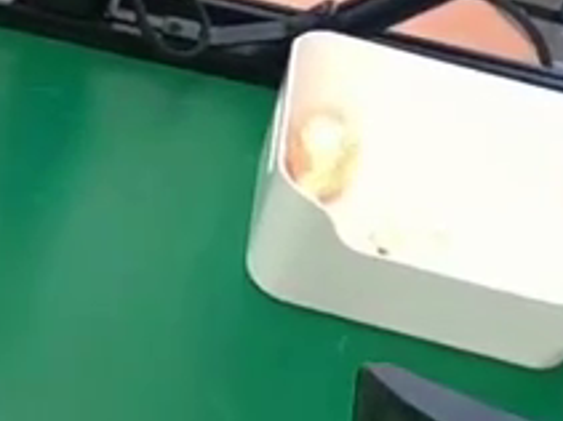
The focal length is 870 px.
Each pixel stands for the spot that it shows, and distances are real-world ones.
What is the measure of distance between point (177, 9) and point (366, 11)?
12.9cm

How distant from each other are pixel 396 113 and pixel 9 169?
226 millimetres

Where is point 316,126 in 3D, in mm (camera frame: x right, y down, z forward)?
(17, -47, 508)

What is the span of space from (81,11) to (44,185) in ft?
0.474

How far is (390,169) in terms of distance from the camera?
0.542m

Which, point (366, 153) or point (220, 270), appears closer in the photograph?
point (220, 270)

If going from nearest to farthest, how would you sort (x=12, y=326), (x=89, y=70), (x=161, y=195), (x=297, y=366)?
(x=12, y=326) < (x=297, y=366) < (x=161, y=195) < (x=89, y=70)

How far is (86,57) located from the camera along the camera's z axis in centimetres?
56.5

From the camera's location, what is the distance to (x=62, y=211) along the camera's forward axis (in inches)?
18.40

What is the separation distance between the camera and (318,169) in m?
0.504

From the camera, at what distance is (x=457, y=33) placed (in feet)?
2.326

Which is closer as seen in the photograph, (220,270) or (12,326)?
(12,326)

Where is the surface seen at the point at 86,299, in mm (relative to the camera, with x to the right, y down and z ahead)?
(-99, 46, 433)

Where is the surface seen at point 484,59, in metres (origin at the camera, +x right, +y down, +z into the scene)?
(0.138, -0.106, 0.674)

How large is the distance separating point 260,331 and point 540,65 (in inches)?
12.86

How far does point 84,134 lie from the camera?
0.515m

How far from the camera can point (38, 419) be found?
378 millimetres

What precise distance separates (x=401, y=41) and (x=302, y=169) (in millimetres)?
189

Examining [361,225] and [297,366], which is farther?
[361,225]

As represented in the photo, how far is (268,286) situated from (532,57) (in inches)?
13.60

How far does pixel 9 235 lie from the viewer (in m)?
0.444

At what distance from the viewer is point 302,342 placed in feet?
1.519

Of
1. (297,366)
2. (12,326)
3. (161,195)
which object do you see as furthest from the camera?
(161,195)
